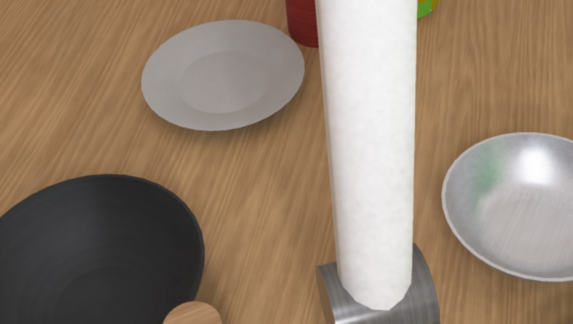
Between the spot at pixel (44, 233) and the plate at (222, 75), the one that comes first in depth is the spot at pixel (44, 233).
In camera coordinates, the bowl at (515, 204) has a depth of 71.6 cm.
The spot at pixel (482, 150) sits 71.5 cm from the camera.
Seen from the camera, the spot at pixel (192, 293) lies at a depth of 60.9 cm.
